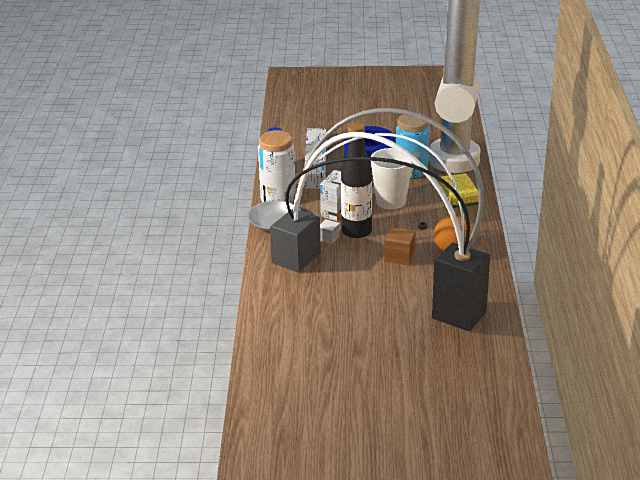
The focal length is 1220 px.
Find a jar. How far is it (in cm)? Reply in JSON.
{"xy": [276, 166], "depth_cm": 242.5}
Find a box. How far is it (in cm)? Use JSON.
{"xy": [331, 196], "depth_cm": 241.2}
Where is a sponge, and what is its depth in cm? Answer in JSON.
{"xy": [464, 189], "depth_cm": 248.3}
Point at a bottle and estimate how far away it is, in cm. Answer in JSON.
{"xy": [356, 189], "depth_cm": 232.4}
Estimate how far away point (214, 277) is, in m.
3.456
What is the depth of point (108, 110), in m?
4.340
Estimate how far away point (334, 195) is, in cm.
240.7
